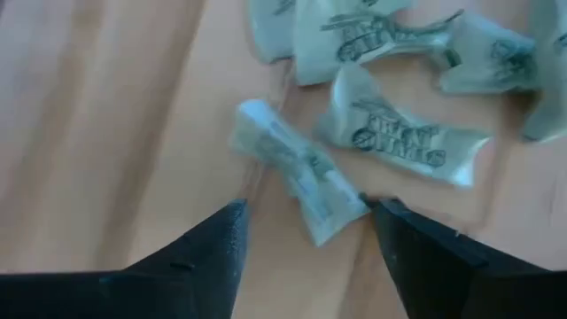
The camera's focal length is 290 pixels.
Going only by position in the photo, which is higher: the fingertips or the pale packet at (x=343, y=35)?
the pale packet at (x=343, y=35)
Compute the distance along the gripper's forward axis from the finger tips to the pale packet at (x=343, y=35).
1.7 centimetres
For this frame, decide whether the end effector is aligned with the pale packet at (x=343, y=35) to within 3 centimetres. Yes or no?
no
